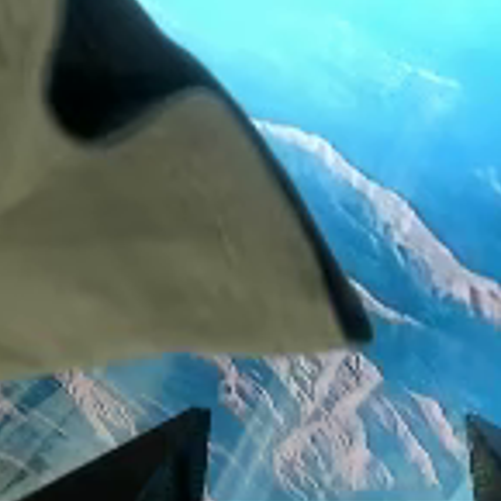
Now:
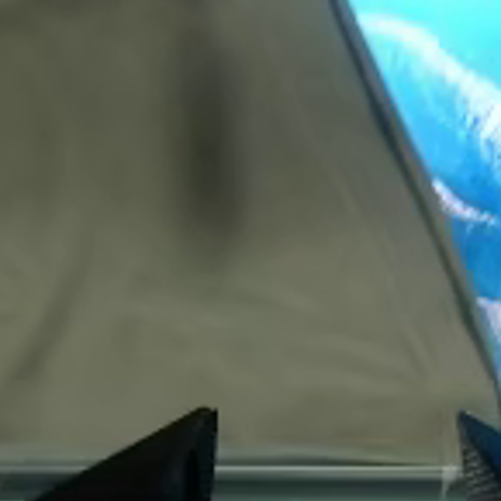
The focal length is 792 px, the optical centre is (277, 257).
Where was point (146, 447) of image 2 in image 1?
on the gripper
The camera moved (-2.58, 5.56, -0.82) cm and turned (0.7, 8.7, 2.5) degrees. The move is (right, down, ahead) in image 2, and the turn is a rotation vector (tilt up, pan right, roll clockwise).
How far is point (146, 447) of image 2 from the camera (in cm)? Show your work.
In image 1: it moves with the camera, so can't triangulate
Depth: about 13.7 cm
